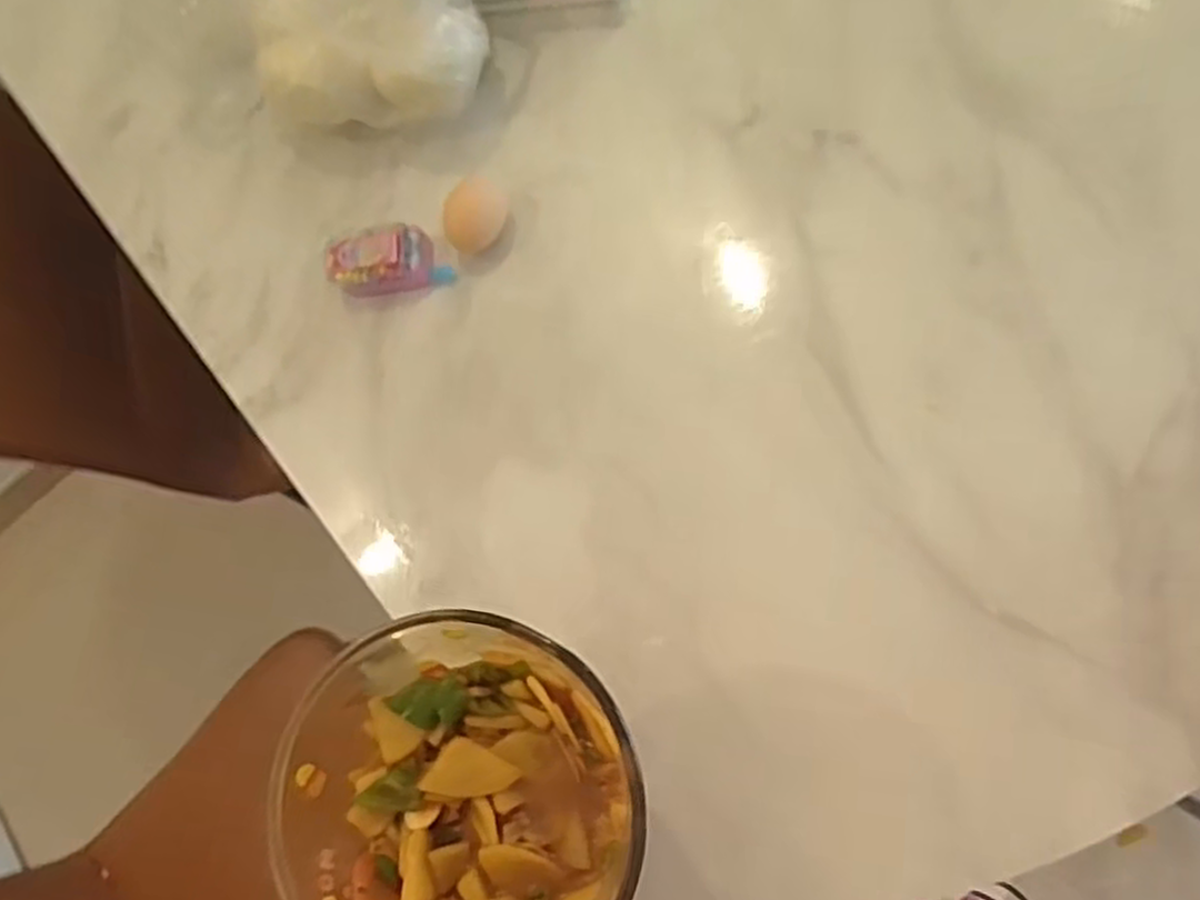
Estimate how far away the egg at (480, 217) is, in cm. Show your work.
Endpoints: (474, 177), (474, 257)
Actual size ≈ 5.9 cm
Size in the image = 257 - 177 = 80 px
Focal length ≈ 850 px
Distance from the camera = focal length · actual size / size in the image = 850 · 5.9 / 80 = 62.7 cm
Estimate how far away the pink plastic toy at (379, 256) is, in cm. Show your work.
Endpoints: (326, 272), (436, 252)
Actual size ≈ 8.5 cm
Size in the image = √((436 - 326)² + (272 - 252)²) = 112 px
Distance from the camera = focal length · actual size / size in the image = 850 · 8.5 / 112 = 64.5 cm
